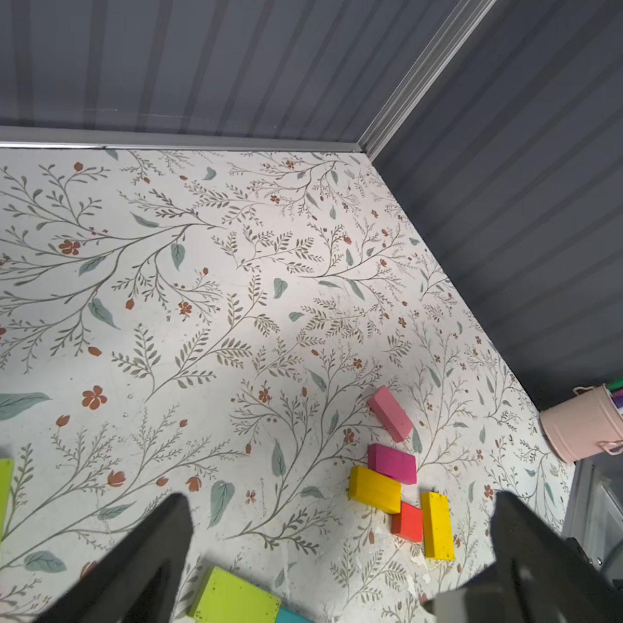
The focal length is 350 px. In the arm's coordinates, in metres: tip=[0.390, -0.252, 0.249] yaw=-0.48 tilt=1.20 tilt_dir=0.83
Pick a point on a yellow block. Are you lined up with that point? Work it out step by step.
Yellow block: at (375, 489)
Spot straight below the gripper: (159, 562)
Error right in the picture: about 0.190 m
Error up in the picture: about 0.063 m
Picture right, in the arm's axes = (cos(yaw), sin(yaw)) = (cos(-0.48), sin(-0.48)) = (0.887, -0.462)
Picture up, in the arm's axes = (-sin(yaw), cos(yaw)) = (0.462, 0.887)
Move = error right * picture right + error up * picture up = 0.190 * (0.887, -0.462) + 0.063 * (0.462, 0.887) = (0.198, -0.032) m
Target = tip + move = (0.390, -0.252) + (0.198, -0.032) = (0.588, -0.284) m
Distance to move = sqrt(0.198^2 + (-0.032)^2) = 0.201 m
Lined up (within 0.02 m)? 0.201 >= 0.02, so no
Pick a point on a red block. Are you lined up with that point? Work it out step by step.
Red block: at (406, 522)
Spot straight below the gripper: (159, 562)
Error right in the picture: about 0.231 m
Error up in the picture: about 0.038 m
Picture right, in the arm's axes = (cos(yaw), sin(yaw)) = (cos(-0.48), sin(-0.48)) = (0.887, -0.462)
Picture up, in the arm's axes = (-sin(yaw), cos(yaw)) = (0.462, 0.887)
Move = error right * picture right + error up * picture up = 0.231 * (0.887, -0.462) + 0.038 * (0.462, 0.887) = (0.222, -0.073) m
Target = tip + move = (0.390, -0.252) + (0.222, -0.073) = (0.612, -0.325) m
Distance to move = sqrt(0.222^2 + (-0.073)^2) = 0.234 m
Lined up (within 0.02 m)? 0.234 >= 0.02, so no
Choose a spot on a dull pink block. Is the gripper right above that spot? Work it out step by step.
Dull pink block: at (386, 407)
Spot straight below the gripper: (159, 562)
Error right in the picture: about 0.212 m
Error up in the picture: about 0.150 m
Picture right, in the arm's axes = (cos(yaw), sin(yaw)) = (cos(-0.48), sin(-0.48)) = (0.887, -0.462)
Picture up, in the arm's axes = (-sin(yaw), cos(yaw)) = (0.462, 0.887)
Move = error right * picture right + error up * picture up = 0.212 * (0.887, -0.462) + 0.150 * (0.462, 0.887) = (0.257, 0.035) m
Target = tip + move = (0.390, -0.252) + (0.257, 0.035) = (0.647, -0.217) m
Distance to move = sqrt(0.257^2 + 0.035^2) = 0.259 m
Lined up (within 0.02 m)? 0.259 >= 0.02, so no
